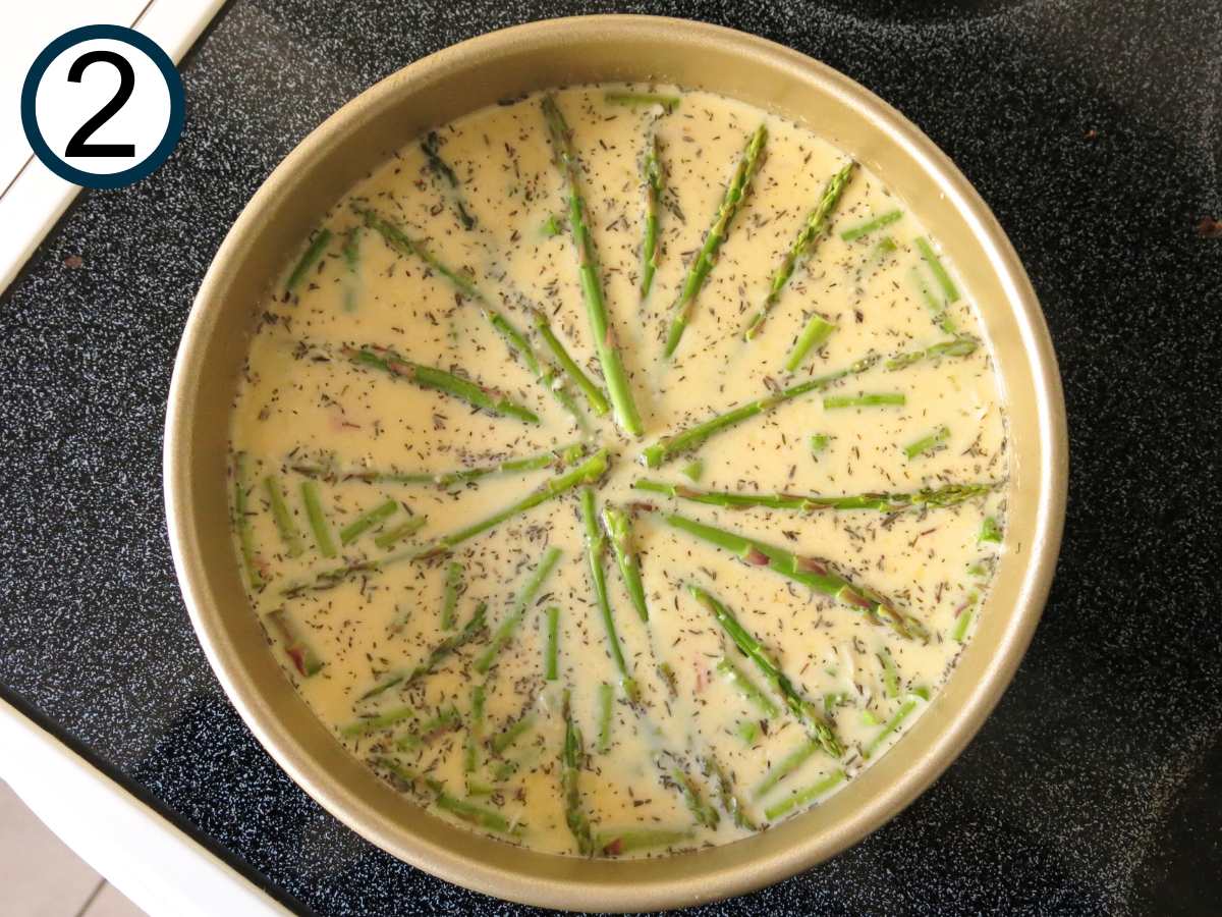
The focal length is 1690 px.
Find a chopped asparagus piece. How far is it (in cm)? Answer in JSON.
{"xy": [715, 237], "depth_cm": 49.1}
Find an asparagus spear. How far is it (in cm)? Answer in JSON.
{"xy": [823, 501], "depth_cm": 48.8}
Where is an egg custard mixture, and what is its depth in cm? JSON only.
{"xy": [621, 470], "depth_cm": 49.4}
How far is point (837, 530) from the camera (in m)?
0.49
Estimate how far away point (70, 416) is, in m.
0.52
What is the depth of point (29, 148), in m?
0.53
